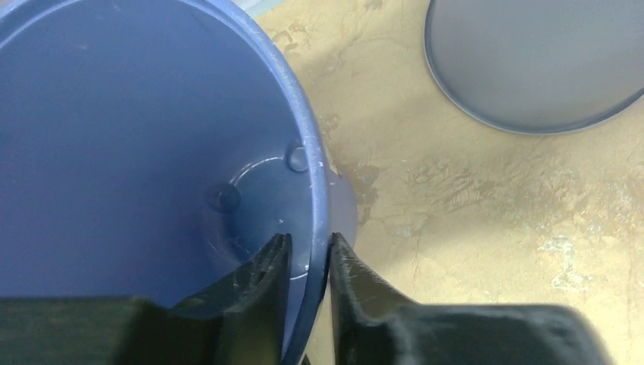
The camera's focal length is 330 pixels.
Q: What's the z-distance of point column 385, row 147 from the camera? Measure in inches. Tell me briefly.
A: Looks like 15.4 in.
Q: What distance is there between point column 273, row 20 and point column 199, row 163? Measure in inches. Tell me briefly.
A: Looks like 10.6 in.
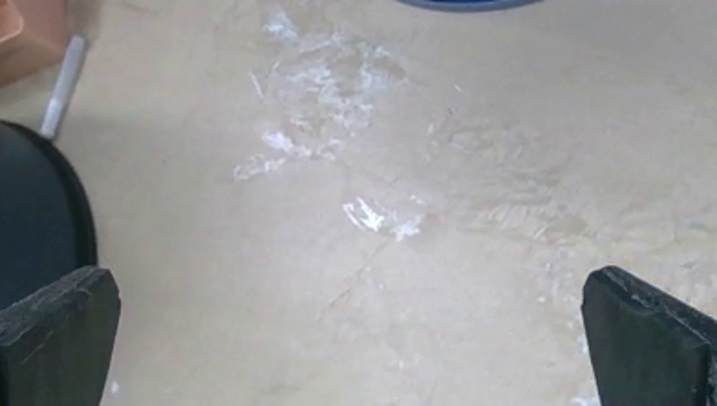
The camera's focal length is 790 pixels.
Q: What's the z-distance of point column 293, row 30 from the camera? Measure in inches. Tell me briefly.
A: Looks like 18.5 in.
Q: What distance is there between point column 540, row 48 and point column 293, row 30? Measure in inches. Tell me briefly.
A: Looks like 5.8 in.
